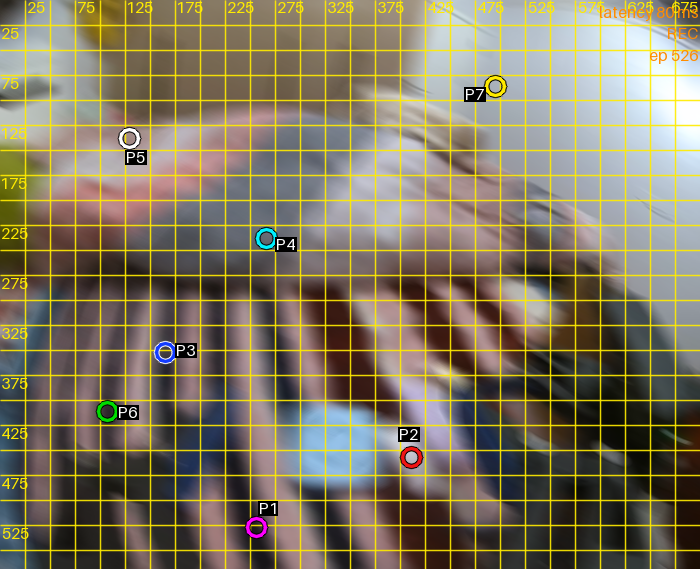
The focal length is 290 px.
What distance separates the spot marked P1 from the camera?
180 mm

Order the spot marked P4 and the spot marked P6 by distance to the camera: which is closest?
the spot marked P6

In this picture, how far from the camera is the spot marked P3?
294 mm

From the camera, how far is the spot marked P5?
566 mm

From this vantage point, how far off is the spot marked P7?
2115 mm

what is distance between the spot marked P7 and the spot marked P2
3132 mm

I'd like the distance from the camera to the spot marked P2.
254 mm

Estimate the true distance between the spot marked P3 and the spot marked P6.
107 mm

